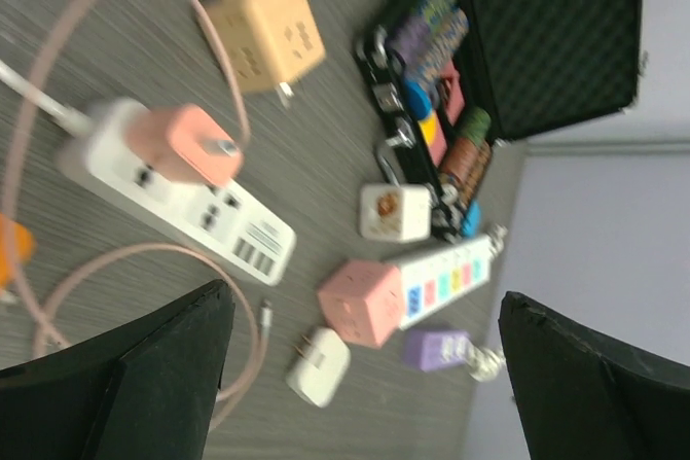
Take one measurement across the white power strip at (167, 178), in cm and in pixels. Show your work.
Real size ≈ 15.8 cm
Edge pixels: (91, 132), (291, 254)
Apparent size = sqrt((291 - 91)^2 + (254 - 132)^2) = 234 px
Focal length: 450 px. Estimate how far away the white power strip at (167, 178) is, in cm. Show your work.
Distance from the camera = focal length * real size / apparent size = 450 * 15.8 / 234 = 30.4 cm
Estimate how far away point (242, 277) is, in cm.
33.5
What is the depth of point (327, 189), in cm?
42.8
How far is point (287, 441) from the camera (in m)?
0.415
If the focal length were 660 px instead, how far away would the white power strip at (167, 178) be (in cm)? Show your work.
Distance from the camera = focal length * real size / apparent size = 660 * 15.8 / 234 = 44.6 cm
